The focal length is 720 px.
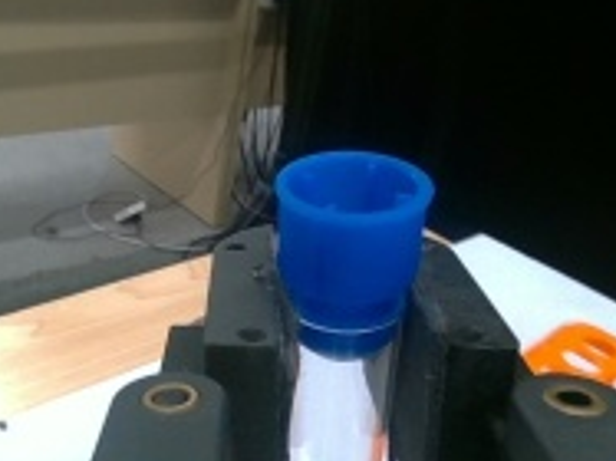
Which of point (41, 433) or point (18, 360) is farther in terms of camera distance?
point (18, 360)

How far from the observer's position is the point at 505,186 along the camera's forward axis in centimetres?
127.9

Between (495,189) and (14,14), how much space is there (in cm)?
96.5

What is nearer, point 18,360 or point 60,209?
point 18,360

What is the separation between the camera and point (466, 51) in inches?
51.19

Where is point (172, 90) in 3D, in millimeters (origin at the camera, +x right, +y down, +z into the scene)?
(-322, -330, 1701)

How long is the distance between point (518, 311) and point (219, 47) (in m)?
1.393

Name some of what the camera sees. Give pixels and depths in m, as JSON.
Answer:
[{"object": "blue cap", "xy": [354, 248], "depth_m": 0.086}]

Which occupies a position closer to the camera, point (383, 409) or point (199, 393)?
point (199, 393)

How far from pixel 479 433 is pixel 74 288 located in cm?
161.7

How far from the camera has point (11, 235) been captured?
1.753 meters

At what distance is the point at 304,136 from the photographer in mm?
1441

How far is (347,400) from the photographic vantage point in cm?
9.3

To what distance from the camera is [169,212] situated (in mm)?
2021

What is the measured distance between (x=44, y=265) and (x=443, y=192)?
3.084 ft

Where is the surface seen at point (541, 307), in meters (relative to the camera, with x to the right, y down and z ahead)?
(0.153, 0.052, 0.482)

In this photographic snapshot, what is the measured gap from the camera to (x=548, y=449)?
6.7 cm

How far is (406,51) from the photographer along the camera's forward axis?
137.9 centimetres
